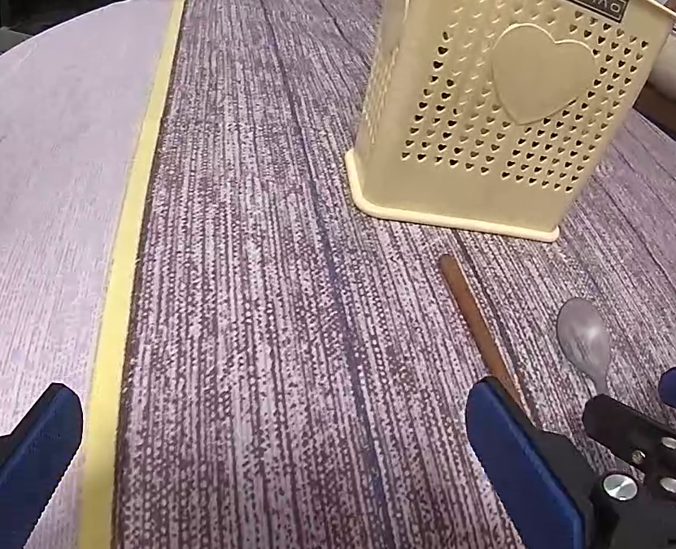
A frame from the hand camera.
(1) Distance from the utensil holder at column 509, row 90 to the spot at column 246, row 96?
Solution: About 186 mm.
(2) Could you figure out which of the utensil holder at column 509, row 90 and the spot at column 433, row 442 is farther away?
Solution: The utensil holder at column 509, row 90 sits farther back.
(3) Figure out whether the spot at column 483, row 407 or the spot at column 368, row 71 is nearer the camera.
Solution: Going with the spot at column 483, row 407.
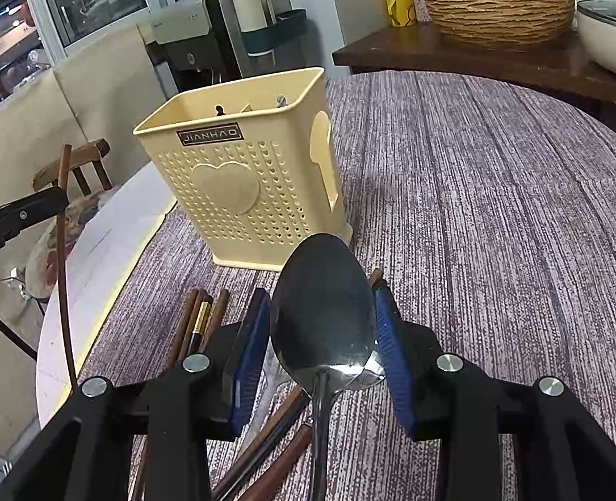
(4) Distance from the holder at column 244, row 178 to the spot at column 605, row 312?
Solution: About 289 mm.
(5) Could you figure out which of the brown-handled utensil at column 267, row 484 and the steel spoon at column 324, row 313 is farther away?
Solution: The brown-handled utensil sits farther back.
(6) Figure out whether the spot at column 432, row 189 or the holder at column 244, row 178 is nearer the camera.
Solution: Going with the holder at column 244, row 178.
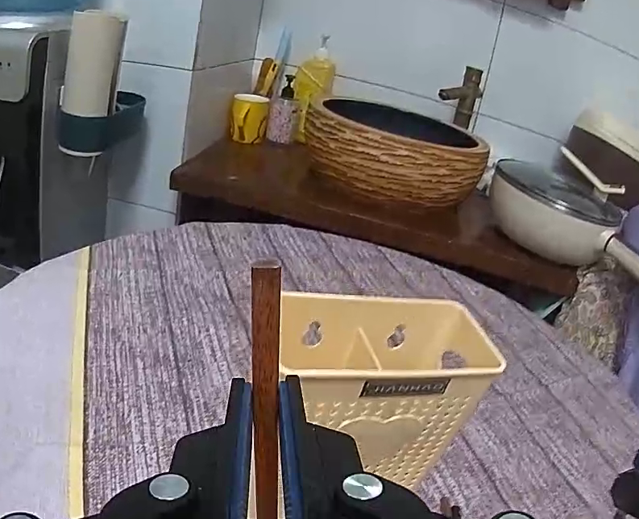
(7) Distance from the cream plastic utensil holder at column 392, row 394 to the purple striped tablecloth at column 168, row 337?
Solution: About 274 mm.
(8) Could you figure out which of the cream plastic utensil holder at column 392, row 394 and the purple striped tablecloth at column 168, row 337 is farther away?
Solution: The purple striped tablecloth sits farther back.
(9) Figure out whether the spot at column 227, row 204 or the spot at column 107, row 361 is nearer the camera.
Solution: Going with the spot at column 107, row 361.
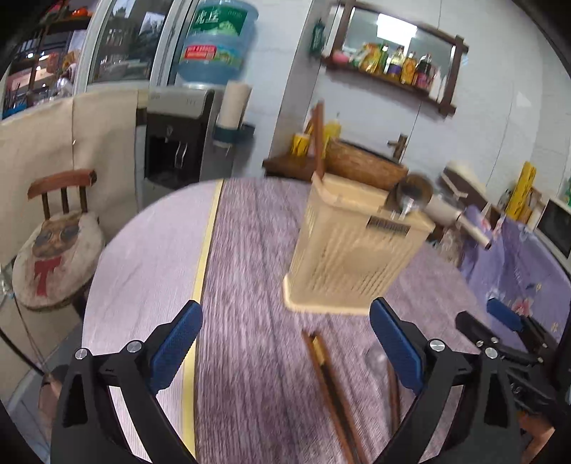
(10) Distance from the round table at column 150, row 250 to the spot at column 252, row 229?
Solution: About 182 mm.
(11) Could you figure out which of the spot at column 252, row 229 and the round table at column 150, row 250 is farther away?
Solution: The spot at column 252, row 229 sits farther back.
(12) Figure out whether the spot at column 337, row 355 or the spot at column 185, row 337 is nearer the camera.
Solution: Going with the spot at column 185, row 337.
